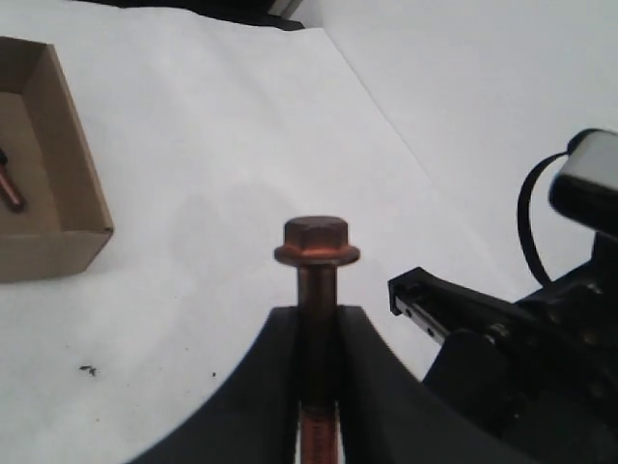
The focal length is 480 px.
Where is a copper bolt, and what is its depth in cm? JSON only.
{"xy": [316, 246], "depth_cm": 10.3}
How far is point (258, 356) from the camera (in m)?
0.090
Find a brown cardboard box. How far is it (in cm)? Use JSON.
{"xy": [52, 239], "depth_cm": 24.5}
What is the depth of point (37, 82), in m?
0.319
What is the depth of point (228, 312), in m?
0.349
